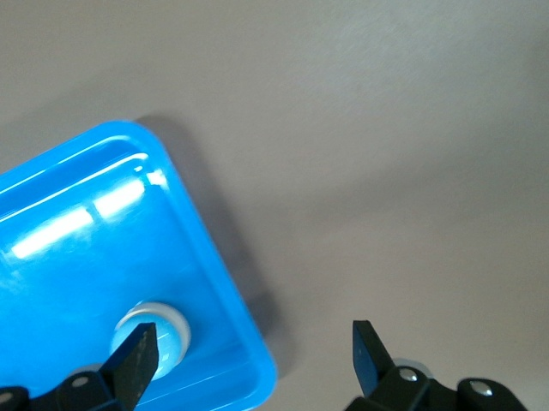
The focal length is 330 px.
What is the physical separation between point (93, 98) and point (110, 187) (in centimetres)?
7.3

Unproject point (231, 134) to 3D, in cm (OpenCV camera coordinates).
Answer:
(-3.7, -5.9, 26.9)

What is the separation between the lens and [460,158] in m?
0.265

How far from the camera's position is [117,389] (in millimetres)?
113

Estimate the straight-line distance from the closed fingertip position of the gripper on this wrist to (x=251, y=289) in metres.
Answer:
0.132

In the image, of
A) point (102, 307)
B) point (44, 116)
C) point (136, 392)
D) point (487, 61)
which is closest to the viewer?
point (136, 392)

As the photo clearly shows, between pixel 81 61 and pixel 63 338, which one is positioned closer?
pixel 81 61

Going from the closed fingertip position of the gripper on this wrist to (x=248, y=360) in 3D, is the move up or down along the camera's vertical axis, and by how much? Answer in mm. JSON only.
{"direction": "down", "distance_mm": 79}

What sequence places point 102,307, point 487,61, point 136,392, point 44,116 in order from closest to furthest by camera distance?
1. point 136,392
2. point 487,61
3. point 44,116
4. point 102,307

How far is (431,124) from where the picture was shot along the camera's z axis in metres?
0.261

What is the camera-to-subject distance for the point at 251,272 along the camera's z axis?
292 millimetres

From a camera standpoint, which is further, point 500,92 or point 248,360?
point 248,360

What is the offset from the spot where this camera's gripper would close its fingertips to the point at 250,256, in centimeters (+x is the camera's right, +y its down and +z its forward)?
(-1.2, -1.7, 12.5)

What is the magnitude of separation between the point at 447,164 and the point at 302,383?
0.235m

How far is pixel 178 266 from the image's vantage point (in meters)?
0.290

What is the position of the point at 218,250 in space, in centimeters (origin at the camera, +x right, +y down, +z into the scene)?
(-5.1, 3.8, 28.9)

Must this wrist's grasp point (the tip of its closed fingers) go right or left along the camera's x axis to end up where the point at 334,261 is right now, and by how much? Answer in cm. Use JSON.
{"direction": "right", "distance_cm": 6.0}

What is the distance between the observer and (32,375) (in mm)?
316

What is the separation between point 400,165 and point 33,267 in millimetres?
330

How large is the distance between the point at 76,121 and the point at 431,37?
11.39 inches

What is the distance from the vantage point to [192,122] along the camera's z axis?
269 mm

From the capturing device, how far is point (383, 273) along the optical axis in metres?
0.287

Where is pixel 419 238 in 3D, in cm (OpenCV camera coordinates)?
(12.0, 2.7, 27.9)

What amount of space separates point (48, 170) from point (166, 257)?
0.368ft

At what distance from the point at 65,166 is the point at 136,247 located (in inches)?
3.34

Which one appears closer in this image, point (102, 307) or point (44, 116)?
point (44, 116)

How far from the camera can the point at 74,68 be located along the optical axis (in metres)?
0.263
